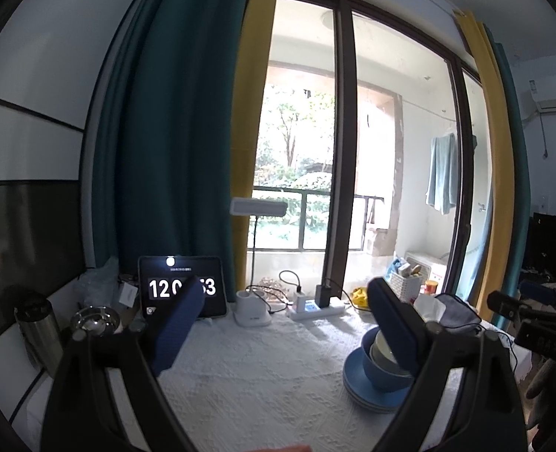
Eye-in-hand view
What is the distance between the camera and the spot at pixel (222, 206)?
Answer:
593 millimeters
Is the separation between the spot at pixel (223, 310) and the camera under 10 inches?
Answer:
No
